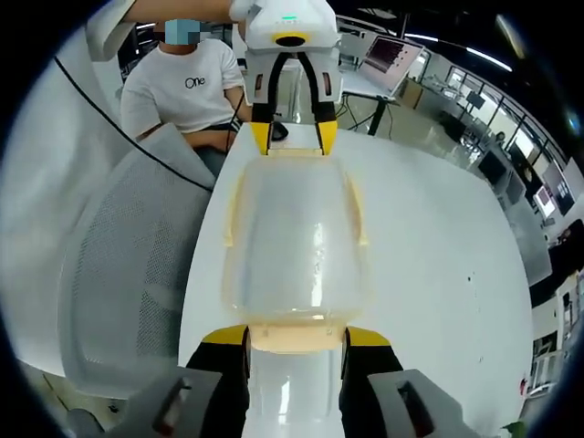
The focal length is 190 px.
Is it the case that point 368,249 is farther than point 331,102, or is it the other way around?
point 368,249

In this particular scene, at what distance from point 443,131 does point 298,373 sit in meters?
4.994

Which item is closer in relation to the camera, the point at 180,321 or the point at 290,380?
the point at 290,380

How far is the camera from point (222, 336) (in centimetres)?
8.8

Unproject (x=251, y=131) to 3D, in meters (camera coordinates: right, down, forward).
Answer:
(-0.121, -0.296, 0.493)

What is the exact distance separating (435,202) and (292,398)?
552 mm

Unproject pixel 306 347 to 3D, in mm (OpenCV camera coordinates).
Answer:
(8, 71, 105)

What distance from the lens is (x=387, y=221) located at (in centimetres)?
36.3

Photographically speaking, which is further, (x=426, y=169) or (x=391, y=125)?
(x=391, y=125)

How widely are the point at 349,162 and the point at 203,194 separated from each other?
1.169 feet

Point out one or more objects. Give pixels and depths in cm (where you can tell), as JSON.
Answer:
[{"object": "white shirt", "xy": [182, 87], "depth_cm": 45.4}, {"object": "container", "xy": [294, 242]}]

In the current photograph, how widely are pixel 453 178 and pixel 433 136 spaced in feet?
10.773

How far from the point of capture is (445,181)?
486 millimetres

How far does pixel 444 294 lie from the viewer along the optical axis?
11.26 inches

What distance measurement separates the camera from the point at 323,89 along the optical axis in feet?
0.498

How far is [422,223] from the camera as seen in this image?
37.2cm

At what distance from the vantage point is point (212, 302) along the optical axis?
10.10 inches

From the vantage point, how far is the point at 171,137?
10.57 inches
